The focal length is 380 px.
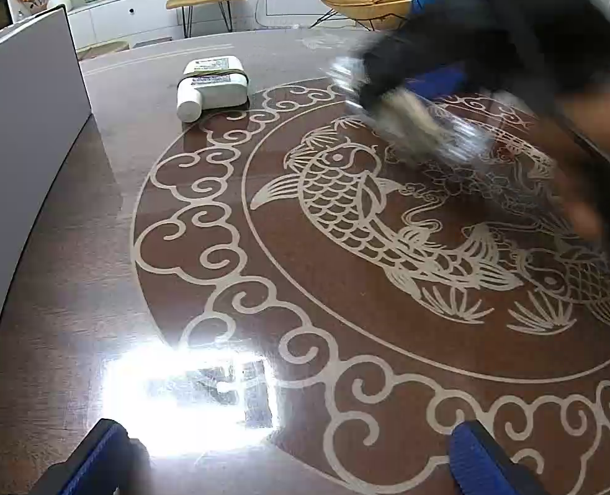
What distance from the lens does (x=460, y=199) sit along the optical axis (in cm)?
20.7

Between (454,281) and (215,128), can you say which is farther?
(215,128)

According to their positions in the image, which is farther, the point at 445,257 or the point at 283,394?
the point at 445,257

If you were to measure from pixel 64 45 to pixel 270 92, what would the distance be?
0.174m

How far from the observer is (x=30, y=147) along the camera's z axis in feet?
0.594

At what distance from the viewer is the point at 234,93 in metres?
0.257

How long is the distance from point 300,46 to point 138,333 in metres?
0.384

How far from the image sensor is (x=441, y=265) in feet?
0.563

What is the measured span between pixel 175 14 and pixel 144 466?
2889 mm

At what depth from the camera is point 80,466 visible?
0.239ft

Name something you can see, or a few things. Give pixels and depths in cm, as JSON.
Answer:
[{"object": "white bottle", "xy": [213, 82], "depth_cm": 24.8}]

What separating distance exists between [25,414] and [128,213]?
0.380ft

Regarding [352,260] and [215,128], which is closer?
[352,260]

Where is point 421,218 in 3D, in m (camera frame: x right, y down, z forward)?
(0.060, -0.016, 0.193)

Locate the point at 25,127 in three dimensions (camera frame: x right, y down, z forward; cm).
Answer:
(-16.1, -8.0, 17.4)

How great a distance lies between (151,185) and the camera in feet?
0.680

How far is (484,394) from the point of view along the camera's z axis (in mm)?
127

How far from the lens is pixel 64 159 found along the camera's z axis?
23.2 cm
